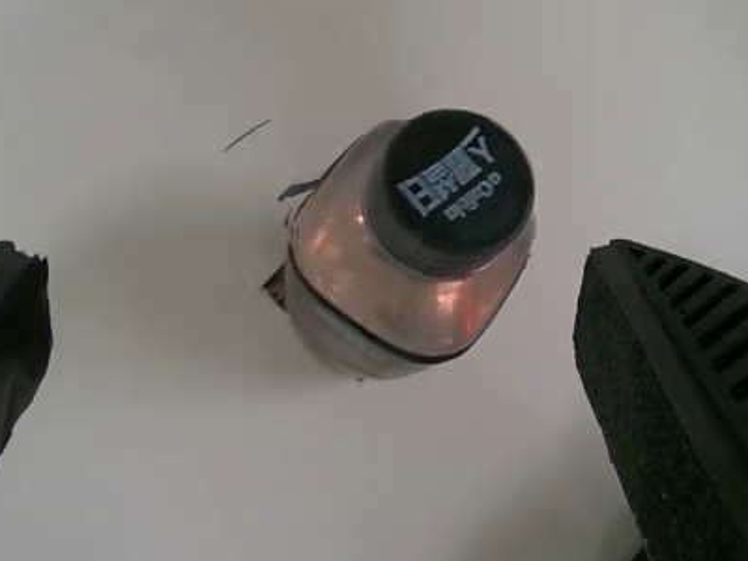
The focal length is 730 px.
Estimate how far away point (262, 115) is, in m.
0.351
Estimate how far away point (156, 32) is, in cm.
35.5
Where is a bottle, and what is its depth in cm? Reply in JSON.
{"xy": [410, 242], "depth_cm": 17.0}
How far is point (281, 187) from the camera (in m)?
0.341
